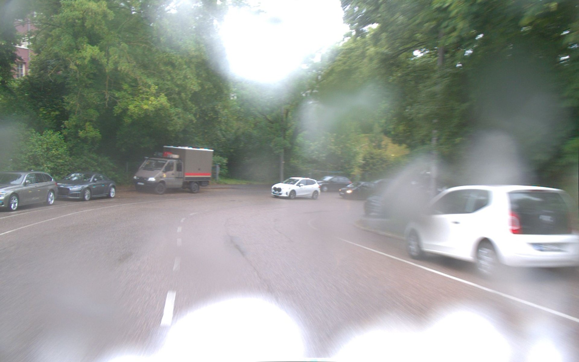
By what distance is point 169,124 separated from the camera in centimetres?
3198

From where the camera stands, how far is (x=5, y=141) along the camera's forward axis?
83.6 ft

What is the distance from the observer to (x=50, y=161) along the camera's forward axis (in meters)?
27.3

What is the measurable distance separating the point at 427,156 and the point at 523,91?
740 cm

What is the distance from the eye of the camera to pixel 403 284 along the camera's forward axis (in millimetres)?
7219

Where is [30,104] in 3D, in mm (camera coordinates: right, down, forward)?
(-17508, -4638, 32355)

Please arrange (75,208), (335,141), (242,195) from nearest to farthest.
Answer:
(75,208) < (242,195) < (335,141)

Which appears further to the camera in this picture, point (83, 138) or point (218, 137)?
point (218, 137)

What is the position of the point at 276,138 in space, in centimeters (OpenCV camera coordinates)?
(-159, -341, 4372)

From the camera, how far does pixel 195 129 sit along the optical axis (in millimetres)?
45441

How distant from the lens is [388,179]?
50717mm

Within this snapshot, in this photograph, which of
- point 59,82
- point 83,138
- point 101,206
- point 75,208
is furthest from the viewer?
point 59,82

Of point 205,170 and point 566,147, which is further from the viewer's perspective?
point 205,170

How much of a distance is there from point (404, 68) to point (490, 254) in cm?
1910

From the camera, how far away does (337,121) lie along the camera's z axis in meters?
50.9

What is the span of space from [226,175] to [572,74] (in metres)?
42.3

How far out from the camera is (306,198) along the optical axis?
3740 cm

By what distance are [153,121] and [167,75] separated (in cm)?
749

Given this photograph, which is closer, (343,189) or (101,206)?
(101,206)

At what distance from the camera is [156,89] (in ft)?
102

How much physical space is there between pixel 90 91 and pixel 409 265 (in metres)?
25.7

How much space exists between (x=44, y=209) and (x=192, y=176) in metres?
15.7

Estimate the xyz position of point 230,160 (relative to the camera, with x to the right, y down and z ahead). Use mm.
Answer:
(-6614, -1785, 50851)
